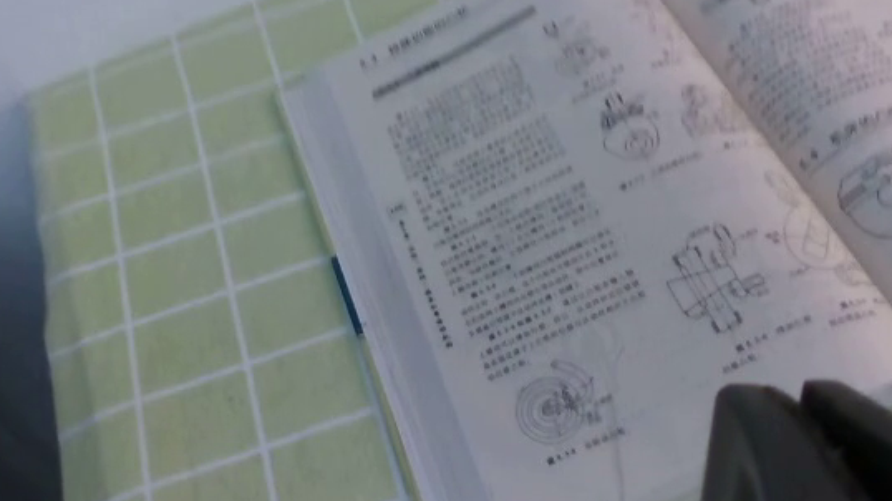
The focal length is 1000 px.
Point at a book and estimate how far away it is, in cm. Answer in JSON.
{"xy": [622, 186], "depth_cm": 42.9}
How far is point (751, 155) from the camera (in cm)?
42.4
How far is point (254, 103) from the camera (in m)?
0.55
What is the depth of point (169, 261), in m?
0.50
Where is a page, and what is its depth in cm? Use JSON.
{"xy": [586, 208], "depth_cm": 43.1}
